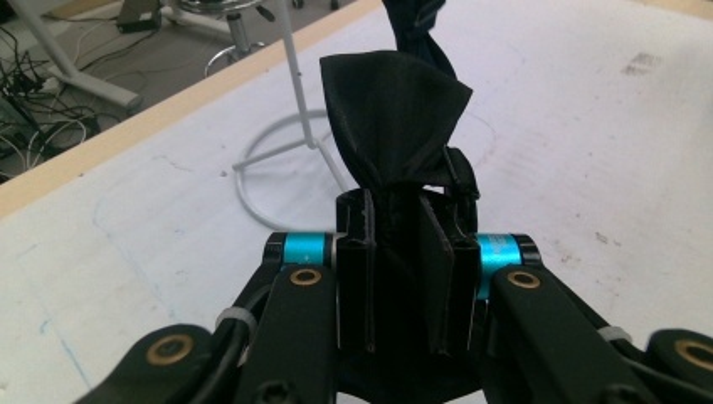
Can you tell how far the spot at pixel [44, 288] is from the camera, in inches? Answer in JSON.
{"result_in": 9.5}
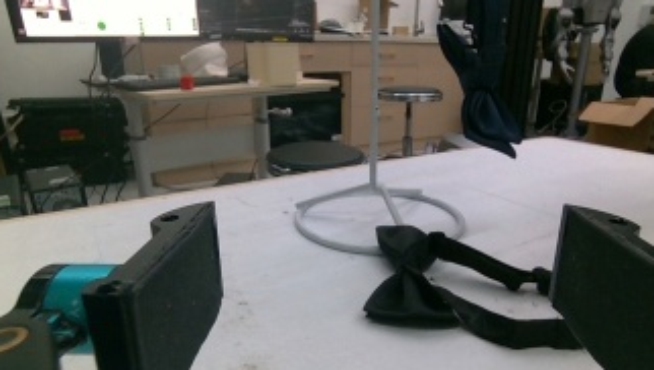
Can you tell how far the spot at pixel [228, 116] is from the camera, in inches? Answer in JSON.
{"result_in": 99.3}
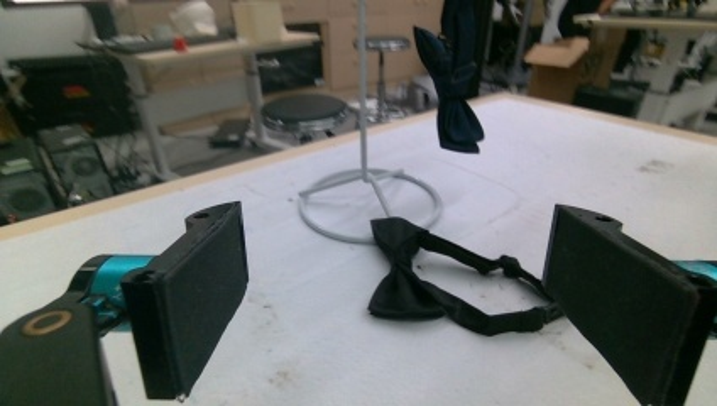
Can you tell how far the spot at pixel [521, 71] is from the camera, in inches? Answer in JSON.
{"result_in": 127.7}
